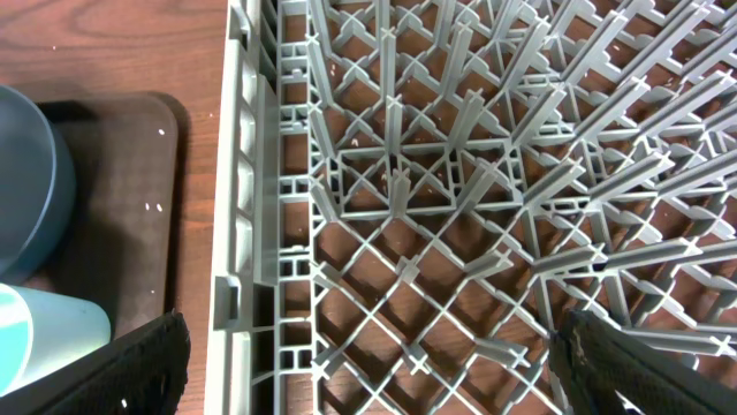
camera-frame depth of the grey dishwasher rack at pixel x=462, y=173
About 305 millimeters.

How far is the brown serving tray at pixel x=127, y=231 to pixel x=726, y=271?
Approximately 481 millimeters.

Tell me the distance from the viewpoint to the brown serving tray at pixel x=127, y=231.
321 millimeters or so.

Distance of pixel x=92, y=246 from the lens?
I'd estimate 319 millimeters.

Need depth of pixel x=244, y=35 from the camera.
The camera is 274 millimeters from pixel x=244, y=35.

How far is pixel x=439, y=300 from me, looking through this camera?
293 millimeters, roughly.

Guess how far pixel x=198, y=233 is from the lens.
I'd estimate 317 millimeters.

